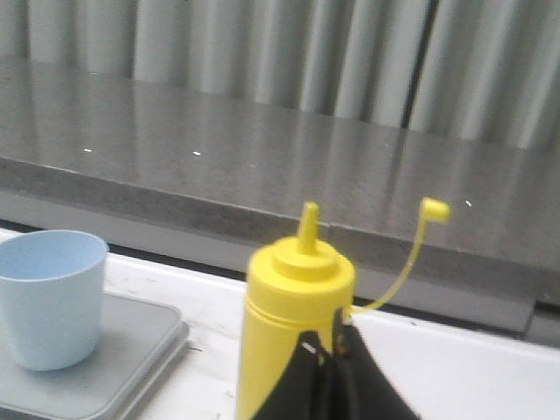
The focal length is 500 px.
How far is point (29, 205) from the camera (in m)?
0.607
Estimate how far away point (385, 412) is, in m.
0.078
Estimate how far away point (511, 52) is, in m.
0.985
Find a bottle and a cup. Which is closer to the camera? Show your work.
Bottle: at (278, 334), depth ≈ 28.6 cm
Cup: at (51, 296), depth ≈ 31.8 cm
Depths: 28.6 < 31.8
Closer to the camera: bottle
